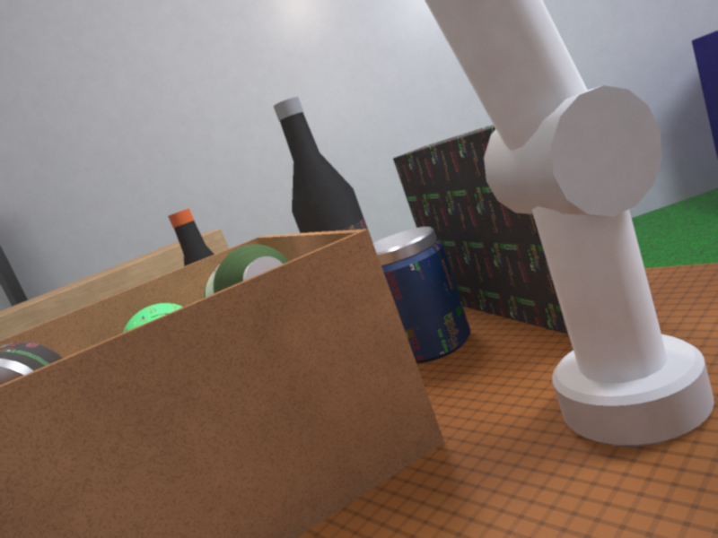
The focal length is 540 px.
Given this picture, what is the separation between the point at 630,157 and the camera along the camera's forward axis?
0.29 m

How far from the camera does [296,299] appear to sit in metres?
0.35

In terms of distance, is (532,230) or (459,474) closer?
(459,474)

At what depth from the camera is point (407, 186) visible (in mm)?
680

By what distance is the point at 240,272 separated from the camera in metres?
0.40

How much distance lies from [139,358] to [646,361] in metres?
0.30

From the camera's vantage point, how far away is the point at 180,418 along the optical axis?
322mm

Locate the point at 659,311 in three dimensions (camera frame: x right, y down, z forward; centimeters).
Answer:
(26.7, 3.8, 47.8)

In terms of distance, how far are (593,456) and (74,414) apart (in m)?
0.30

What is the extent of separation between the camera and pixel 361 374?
370 millimetres

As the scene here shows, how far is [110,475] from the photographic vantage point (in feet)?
1.01

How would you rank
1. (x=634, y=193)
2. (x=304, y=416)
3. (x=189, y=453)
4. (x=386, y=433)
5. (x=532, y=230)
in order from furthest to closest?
(x=532, y=230), (x=386, y=433), (x=304, y=416), (x=189, y=453), (x=634, y=193)

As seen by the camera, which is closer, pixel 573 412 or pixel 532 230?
pixel 573 412

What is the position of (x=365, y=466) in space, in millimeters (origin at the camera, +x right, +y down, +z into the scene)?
(5, 138, 374)

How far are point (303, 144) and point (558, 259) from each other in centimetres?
34.7

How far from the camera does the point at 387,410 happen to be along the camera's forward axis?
1.244 ft

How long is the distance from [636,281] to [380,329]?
0.536ft

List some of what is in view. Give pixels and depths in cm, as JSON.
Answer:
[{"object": "jar", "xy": [424, 292], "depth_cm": 52.8}]
